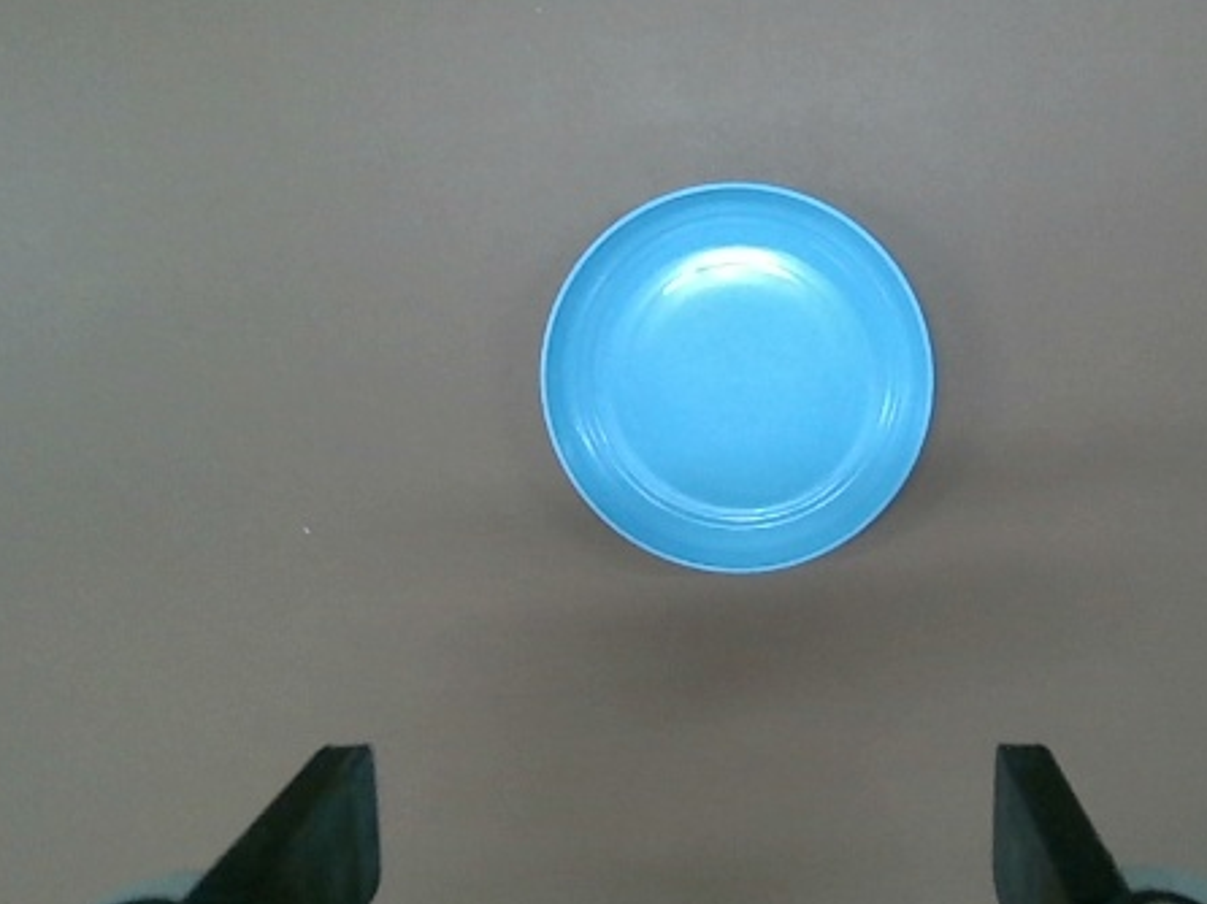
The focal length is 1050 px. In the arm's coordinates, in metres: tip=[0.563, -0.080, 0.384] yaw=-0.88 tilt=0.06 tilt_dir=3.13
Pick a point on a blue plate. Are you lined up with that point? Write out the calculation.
Blue plate: at (737, 358)
Where the gripper would land: (764, 391)
Offset right in the image: about -0.014 m
Offset up in the image: about 0.017 m
Image right, in the arm's axes = (cos(yaw), sin(yaw)) = (cos(-0.88), sin(-0.88)) = (0.637, -0.771)
Image up, in the arm's axes = (-sin(yaw), cos(yaw)) = (0.771, 0.637)
Move = offset right * image right + offset up * image up = -0.014 * (0.637, -0.771) + 0.017 * (0.771, 0.637) = (0.004, 0.022) m
Target = tip + move = (0.563, -0.080) + (0.004, 0.022) = (0.567, -0.058) m
Distance to move = sqrt(0.004^2 + 0.022^2) = 0.022 m
Lined up (within 0.02 m)? 0.022 >= 0.02, so no
